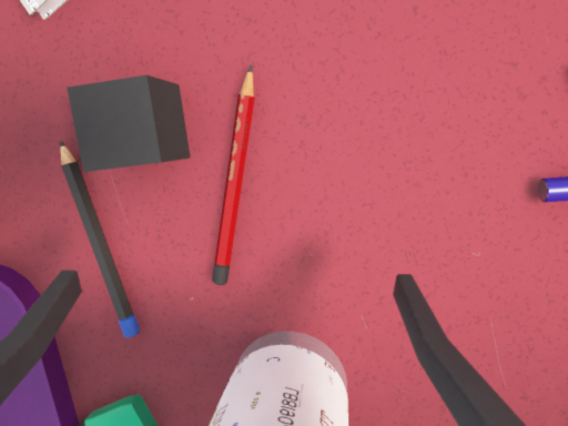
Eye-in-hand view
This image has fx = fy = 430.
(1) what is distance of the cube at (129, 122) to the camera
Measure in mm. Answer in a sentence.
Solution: From the lens, the cube at (129, 122) is about 177 mm away.
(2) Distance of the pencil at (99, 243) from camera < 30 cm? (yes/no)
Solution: Yes.
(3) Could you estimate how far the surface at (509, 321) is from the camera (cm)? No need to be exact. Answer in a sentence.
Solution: The z-distance from the camera to the surface at (509, 321) is 21 cm.
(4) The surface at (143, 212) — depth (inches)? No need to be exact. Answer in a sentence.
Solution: The distance between the lens and the surface at (143, 212) is 9 in.
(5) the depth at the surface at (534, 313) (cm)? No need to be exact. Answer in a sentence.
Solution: Along the camera's viewing axis, the surface at (534, 313) is 20 cm out.
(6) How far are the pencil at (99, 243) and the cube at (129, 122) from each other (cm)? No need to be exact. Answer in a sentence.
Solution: The straight-line distance between the pencil at (99, 243) and the cube at (129, 122) is 7 cm.
